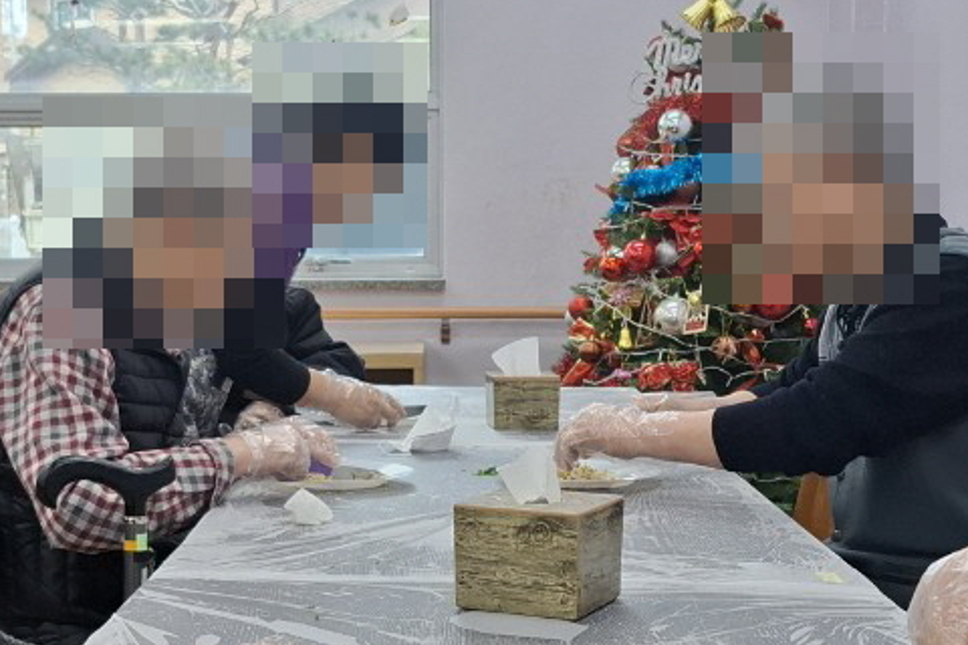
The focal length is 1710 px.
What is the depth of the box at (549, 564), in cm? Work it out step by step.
Endpoints: (453, 556), (621, 556)
Physical size ≈ 14.4 cm
Size in the image = 621 − 453 = 168 px
Depth = focal length × physical size / size in the image = 1710 × 14.4 / 168 = 146.6 cm
